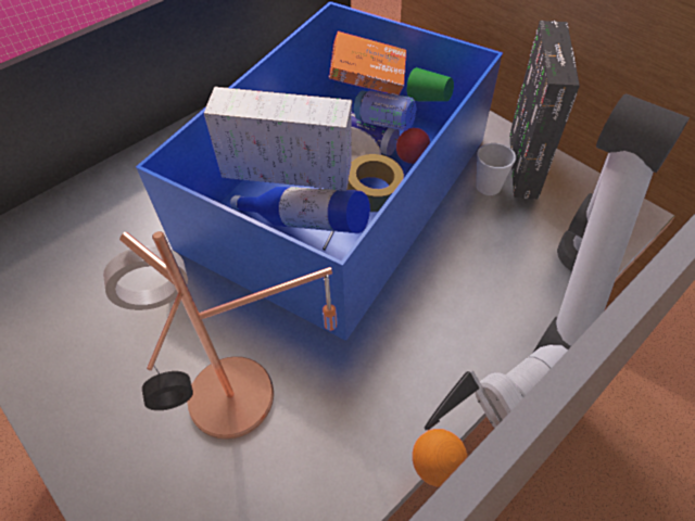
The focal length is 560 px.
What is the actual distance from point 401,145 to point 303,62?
0.288 meters

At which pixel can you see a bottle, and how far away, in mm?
[310,208], 992 mm

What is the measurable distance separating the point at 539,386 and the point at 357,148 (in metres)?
0.943

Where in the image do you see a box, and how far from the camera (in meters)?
[281,138], 0.891 meters

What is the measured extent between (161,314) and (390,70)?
653mm

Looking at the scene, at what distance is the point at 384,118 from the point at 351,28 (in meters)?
0.247

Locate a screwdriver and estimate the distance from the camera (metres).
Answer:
(329,309), 0.811 metres

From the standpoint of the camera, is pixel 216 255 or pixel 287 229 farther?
pixel 287 229

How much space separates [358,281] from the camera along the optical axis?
892mm

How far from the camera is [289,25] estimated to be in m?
1.402

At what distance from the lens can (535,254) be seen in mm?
1072

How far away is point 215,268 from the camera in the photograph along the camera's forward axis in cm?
105.0

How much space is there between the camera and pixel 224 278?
1054 millimetres

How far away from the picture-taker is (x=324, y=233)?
111.1 centimetres

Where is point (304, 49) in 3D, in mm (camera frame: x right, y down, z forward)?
(-93, -456, 1208)

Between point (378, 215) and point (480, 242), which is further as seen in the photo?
point (480, 242)

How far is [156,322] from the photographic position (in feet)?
3.275

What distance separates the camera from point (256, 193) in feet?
3.877

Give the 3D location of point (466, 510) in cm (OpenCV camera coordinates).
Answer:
(6.4, 13.6, 30.3)

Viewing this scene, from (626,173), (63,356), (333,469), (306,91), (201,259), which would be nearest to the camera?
(626,173)
